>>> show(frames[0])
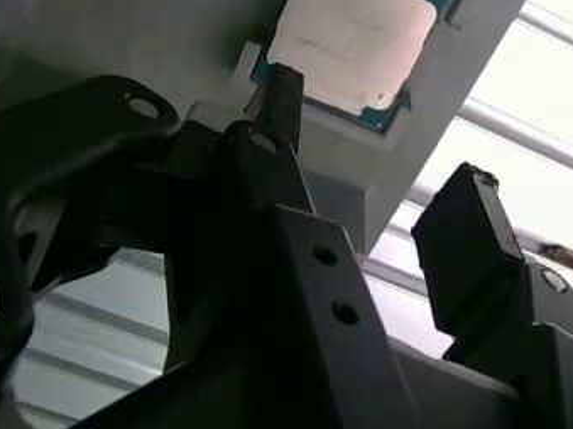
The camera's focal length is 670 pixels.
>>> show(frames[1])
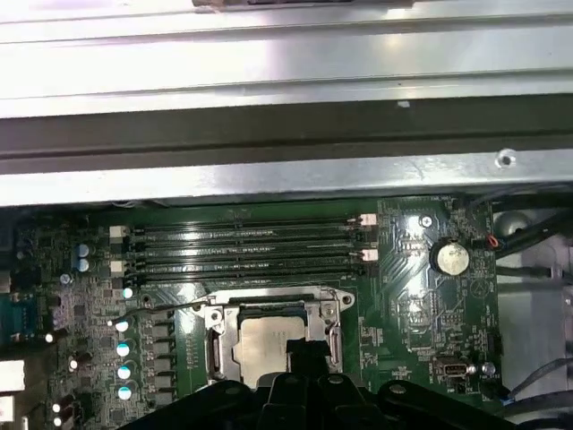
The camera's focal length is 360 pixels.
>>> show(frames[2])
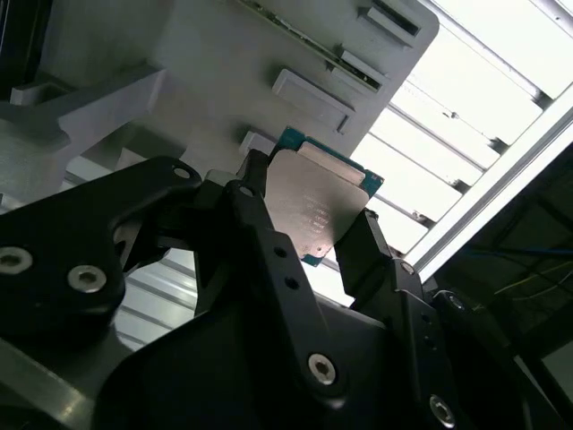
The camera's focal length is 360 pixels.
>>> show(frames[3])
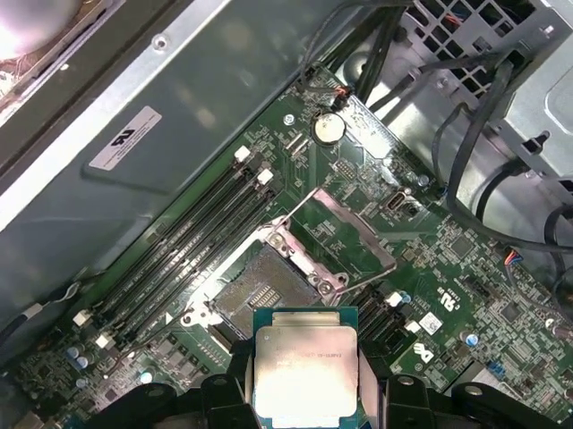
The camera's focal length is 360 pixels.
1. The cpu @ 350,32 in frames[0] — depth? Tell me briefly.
It's 198 millimetres away.
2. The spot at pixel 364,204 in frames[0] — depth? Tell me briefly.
It's about 238 millimetres away.
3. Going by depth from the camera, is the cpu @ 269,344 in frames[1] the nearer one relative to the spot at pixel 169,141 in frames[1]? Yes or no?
no
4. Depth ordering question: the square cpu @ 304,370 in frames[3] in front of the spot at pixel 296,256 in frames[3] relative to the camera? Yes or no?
yes
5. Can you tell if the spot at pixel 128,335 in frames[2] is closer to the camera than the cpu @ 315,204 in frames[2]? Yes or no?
no
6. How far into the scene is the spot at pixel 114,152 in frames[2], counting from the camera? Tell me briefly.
The spot at pixel 114,152 in frames[2] sits about 267 millimetres away.
